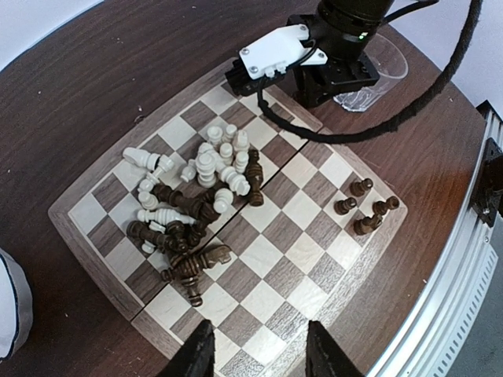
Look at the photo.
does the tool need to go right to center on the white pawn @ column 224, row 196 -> No.
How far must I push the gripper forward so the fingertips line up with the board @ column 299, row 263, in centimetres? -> Roughly 13.3 centimetres.
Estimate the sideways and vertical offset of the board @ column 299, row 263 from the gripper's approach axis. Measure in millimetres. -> Right by 36 millimetres, down by 72 millimetres.
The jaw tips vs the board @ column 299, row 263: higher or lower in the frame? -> Lower.
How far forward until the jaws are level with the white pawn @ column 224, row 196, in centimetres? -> Roughly 14.2 centimetres.
